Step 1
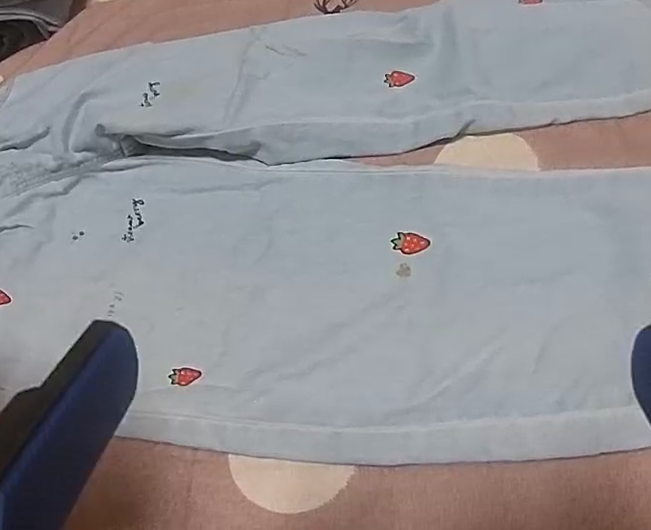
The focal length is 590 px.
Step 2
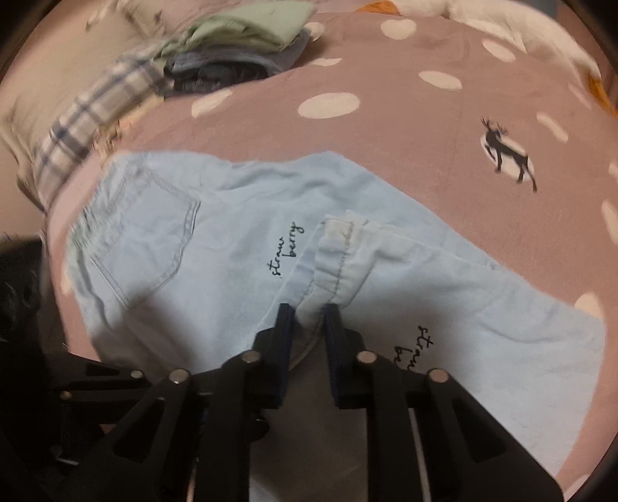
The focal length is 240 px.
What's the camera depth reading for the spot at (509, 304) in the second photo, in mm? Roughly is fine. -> About 95 millimetres.
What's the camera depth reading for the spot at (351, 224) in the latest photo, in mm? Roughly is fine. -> About 118 millimetres.
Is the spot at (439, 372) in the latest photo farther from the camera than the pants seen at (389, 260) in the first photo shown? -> No.
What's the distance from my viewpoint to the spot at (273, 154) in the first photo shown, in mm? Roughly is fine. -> About 373 millimetres.
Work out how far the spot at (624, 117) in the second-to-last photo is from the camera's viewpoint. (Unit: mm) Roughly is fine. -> About 341 millimetres.
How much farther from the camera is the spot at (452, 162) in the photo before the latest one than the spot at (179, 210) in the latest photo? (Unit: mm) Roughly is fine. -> 200 millimetres.
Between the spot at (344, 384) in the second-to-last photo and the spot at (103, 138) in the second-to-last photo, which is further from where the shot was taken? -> The spot at (103, 138) in the second-to-last photo.
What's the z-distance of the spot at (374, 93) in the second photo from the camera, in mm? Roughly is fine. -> About 225 millimetres.
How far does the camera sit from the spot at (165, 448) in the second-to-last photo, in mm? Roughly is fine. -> About 292 millimetres.
